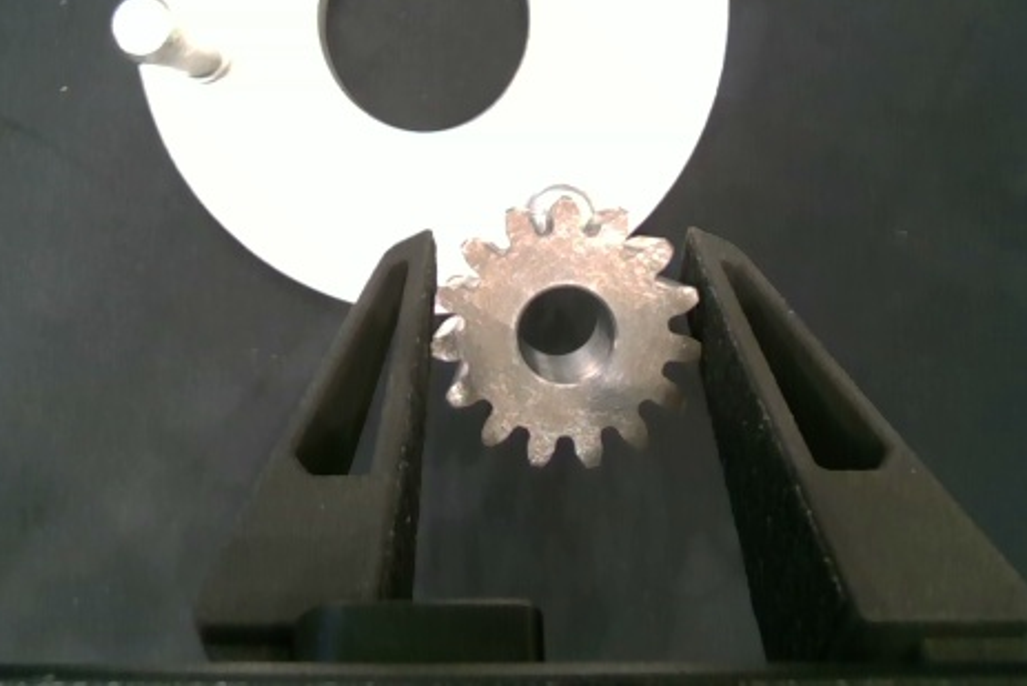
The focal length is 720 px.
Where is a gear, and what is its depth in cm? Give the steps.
Pixel: (573, 283)
Edge pixels: (525, 427), (619, 209)
Apparent span = √((619 − 525)² + (427 − 209)²) = 237 px
Real span ≈ 3.6 cm
Depth = focal length × real span / apparent span = 720 × 3.6 / 237 = 10.9 cm
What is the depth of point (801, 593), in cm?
7.3
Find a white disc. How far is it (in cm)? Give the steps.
Pixel: (320, 183)
Edge pixels: (147, 94), (713, 94)
Apparent span = 713 − 147 = 566 px
Real span ≈ 13.5 cm
Depth = focal length × real span / apparent span = 720 × 13.5 / 566 = 17.2 cm
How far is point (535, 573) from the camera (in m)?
0.197
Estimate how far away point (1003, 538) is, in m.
0.187
